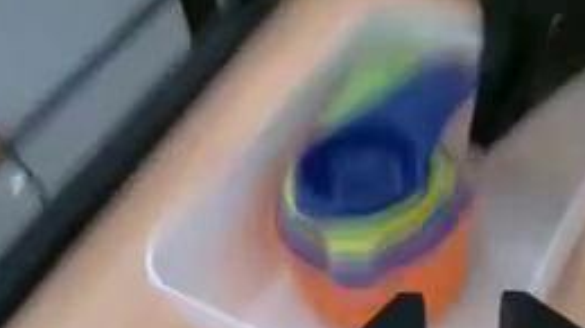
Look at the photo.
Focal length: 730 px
1. Can you tell if the spot at (545, 216) is closer to the camera than the spot at (346, 10)?
A. Yes
B. No
A. Yes
2. Need the farther of the spot at (396, 159) and the spot at (71, 222) from the camera.
A. the spot at (71, 222)
B. the spot at (396, 159)
A. the spot at (71, 222)
3. Compute the depth of the spot at (328, 195) in camera coordinates.
A. 117.9 centimetres
B. 58.5 centimetres
C. 29.0 centimetres
C. 29.0 centimetres
